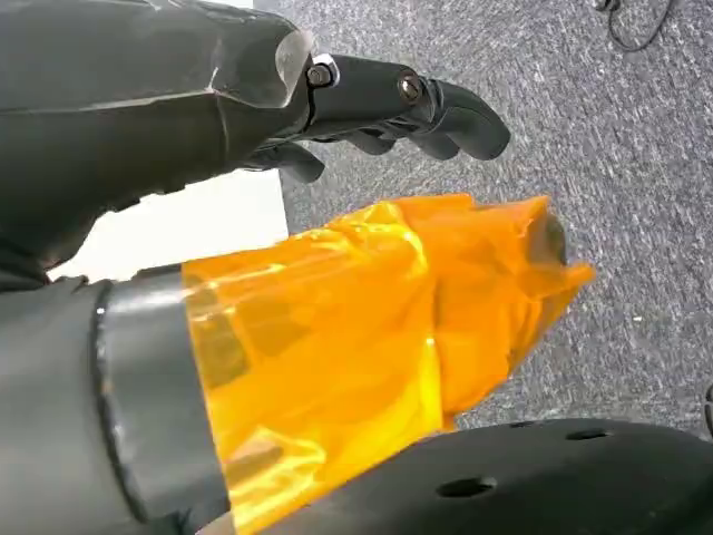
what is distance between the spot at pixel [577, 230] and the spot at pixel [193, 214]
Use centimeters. 67.4 cm.
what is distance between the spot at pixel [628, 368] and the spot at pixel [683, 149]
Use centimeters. 23.5 cm.
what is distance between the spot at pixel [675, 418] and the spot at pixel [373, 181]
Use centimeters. 57.8 cm.
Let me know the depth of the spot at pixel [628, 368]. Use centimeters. 50.1 cm.
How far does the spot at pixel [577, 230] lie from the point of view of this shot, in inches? 21.8 in.
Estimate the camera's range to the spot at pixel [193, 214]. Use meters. 0.912 m.
